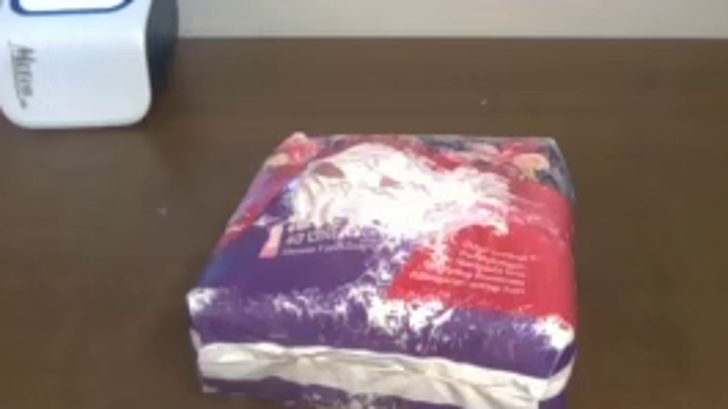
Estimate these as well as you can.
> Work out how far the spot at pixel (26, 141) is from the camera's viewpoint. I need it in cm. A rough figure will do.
about 53 cm
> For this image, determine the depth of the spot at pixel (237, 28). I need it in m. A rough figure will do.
about 0.64 m
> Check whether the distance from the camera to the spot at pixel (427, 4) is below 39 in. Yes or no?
yes
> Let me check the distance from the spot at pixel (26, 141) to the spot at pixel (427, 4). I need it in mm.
about 272 mm
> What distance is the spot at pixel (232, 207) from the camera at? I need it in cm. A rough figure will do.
about 46 cm
